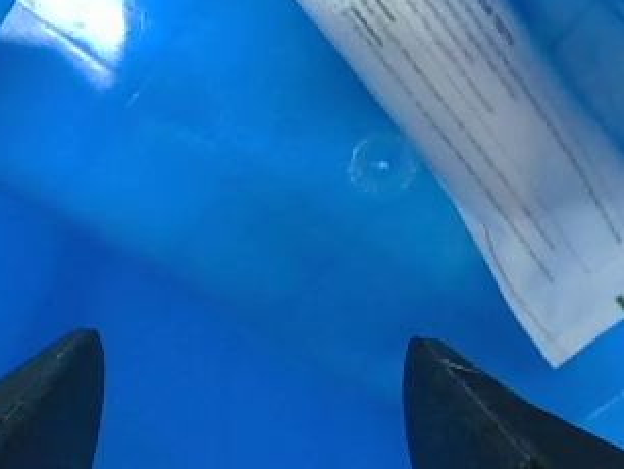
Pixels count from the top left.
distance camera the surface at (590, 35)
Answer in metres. Roughly 0.187 m from the viewpoint.
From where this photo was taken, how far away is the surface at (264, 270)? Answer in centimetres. Its depth is about 21.7 cm.
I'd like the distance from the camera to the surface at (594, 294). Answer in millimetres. It's 213 mm away.
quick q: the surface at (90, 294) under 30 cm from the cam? Yes
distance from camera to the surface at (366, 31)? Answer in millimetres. Estimated at 155 mm.
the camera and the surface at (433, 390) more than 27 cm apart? No
